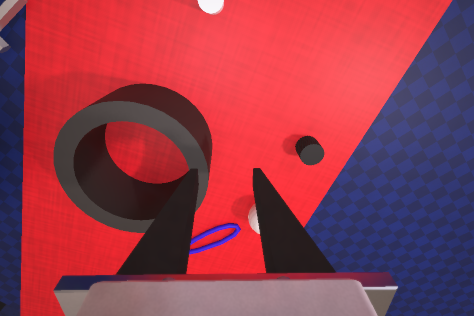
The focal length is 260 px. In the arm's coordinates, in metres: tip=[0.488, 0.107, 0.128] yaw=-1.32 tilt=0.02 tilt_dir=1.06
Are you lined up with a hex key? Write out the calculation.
Hex key: pixel (2, 20)
Spot straight below the gripper: (226, 136)
Error right in the picture ≈ -0.144 m
Error up in the picture ≈ 0.085 m
Picture right, in the arm's axes = (cos(yaw), sin(yaw)) = (cos(-1.32), sin(-1.32)) = (0.248, -0.969)
Picture up, in the arm's axes = (-sin(yaw), cos(yaw)) = (0.969, 0.248)
Move = error right · picture right + error up · picture up = -0.144 · (0.248, -0.969) + 0.085 · (0.969, 0.248) = (0.047, 0.161) m
Goal = tip + move = (0.488, 0.107) + (0.047, 0.161) = (0.535, 0.268) m
Length of the move = √(0.047² + 0.161²) = 0.168 m
Lined up (within 0.02 m)? 0.168 ≥ 0.02, so no
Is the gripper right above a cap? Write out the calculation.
Cap: pixel (309, 150)
Spot straight below the gripper: (226, 136)
Error right in the picture ≈ 0.064 m
Error up in the picture ≈ -0.004 m
Picture right, in the arm's axes = (cos(yaw), sin(yaw)) = (cos(-1.32), sin(-1.32)) = (0.248, -0.969)
Picture up, in the arm's axes = (-sin(yaw), cos(yaw)) = (0.969, 0.248)
Move = error right · picture right + error up · picture up = 0.064 · (0.248, -0.969) + (-0.004) · (0.969, 0.248) = (0.012, -0.063) m
Goal = tip + move = (0.488, 0.107) + (0.012, -0.063) = (0.500, 0.044) m
Length of the move = √(0.012² + (-0.063)²) = 0.064 m
Lined up (within 0.02 m)? 0.064 ≥ 0.02, so no
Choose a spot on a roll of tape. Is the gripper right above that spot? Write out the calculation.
Roll of tape: pixel (101, 173)
Spot straight below the gripper: (226, 136)
Error right in the picture ≈ -0.096 m
Error up in the picture ≈ -0.022 m
Picture right, in the arm's axes = (cos(yaw), sin(yaw)) = (cos(-1.32), sin(-1.32)) = (0.248, -0.969)
Picture up, in the arm's axes = (-sin(yaw), cos(yaw)) = (0.969, 0.248)
Move = error right · picture right + error up · picture up = -0.096 · (0.248, -0.969) + (-0.022) · (0.969, 0.248) = (-0.045, 0.088) m
Goal = tip + move = (0.488, 0.107) + (-0.045, 0.088) = (0.443, 0.195) m
Length of the move = √((-0.045)² + 0.088²) = 0.099 m
Lined up (within 0.02 m)? 0.099 ≥ 0.02, so no
